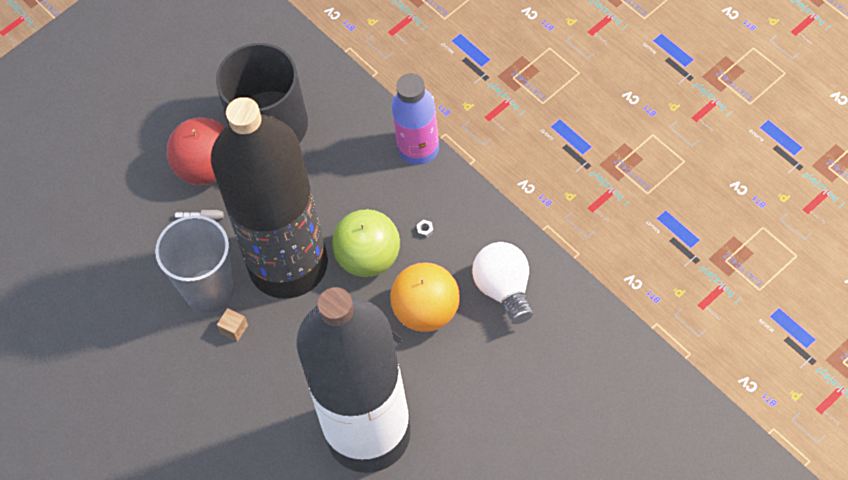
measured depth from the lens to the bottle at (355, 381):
1.55 meters
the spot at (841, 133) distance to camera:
2.81 meters
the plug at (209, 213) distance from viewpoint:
1.89 meters
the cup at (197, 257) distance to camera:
1.84 meters
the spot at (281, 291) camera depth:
1.83 meters
